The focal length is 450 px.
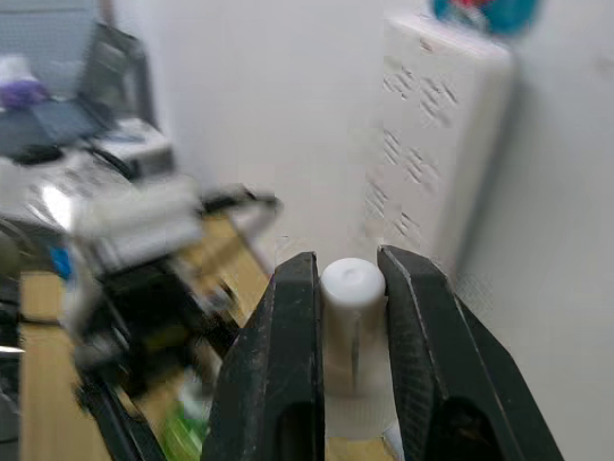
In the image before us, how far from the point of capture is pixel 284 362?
2.50 inches

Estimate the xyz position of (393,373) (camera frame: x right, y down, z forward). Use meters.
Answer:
(0.016, 0.026, 0.083)

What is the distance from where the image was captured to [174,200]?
199mm

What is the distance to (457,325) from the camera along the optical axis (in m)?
0.069

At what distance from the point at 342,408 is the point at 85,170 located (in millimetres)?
220

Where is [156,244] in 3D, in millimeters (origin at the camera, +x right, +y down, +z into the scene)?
(-67, 6, 198)

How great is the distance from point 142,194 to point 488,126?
171 mm

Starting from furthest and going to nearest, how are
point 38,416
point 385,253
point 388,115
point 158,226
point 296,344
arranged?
1. point 38,416
2. point 388,115
3. point 158,226
4. point 385,253
5. point 296,344

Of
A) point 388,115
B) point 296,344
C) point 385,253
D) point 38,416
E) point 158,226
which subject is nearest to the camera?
point 296,344

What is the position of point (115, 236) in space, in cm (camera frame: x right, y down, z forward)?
(-8.3, 0.3, 19.2)

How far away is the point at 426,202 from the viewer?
0.909 feet

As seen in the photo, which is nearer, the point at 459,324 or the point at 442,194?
the point at 459,324

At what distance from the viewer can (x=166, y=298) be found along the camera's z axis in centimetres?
20.6

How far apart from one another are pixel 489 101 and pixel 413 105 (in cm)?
5.3

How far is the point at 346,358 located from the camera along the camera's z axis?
0.094 metres

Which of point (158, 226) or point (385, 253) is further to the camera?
point (158, 226)

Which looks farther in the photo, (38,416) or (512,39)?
(38,416)

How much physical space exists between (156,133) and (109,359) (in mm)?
875

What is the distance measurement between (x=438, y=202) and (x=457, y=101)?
0.062m

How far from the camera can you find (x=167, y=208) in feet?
0.649

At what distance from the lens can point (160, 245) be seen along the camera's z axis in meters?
0.199

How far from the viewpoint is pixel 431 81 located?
0.798 ft

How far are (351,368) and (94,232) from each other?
13.9 centimetres
